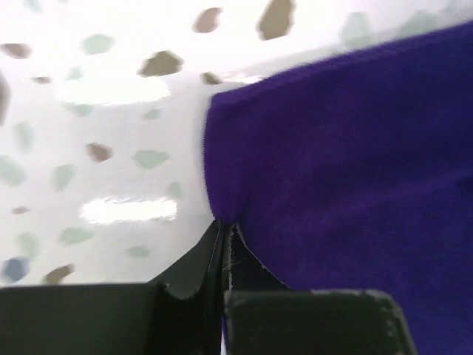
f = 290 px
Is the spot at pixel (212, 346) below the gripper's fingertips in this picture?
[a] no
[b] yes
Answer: b
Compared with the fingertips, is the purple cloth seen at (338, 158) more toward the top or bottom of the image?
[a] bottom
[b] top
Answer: b
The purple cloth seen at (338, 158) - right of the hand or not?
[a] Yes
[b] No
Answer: a
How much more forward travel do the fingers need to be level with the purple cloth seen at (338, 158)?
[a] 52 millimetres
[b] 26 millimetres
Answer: b
